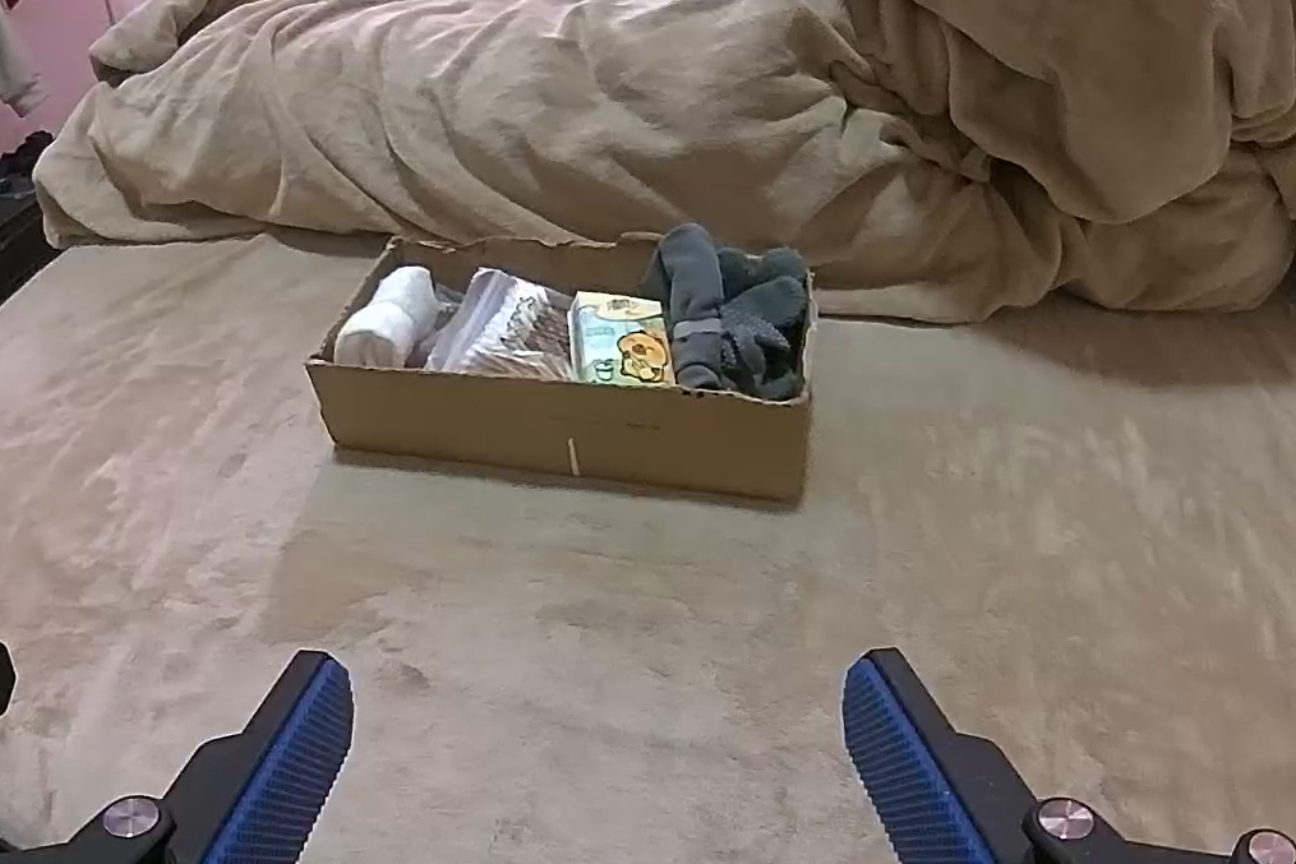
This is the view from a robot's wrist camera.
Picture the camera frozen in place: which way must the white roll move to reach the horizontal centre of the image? right
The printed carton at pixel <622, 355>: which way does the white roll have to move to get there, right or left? right
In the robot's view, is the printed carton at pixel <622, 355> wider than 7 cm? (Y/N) N
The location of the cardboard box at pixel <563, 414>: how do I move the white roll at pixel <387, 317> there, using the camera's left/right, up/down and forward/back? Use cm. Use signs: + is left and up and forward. (-9.4, -5.2, -2.6)
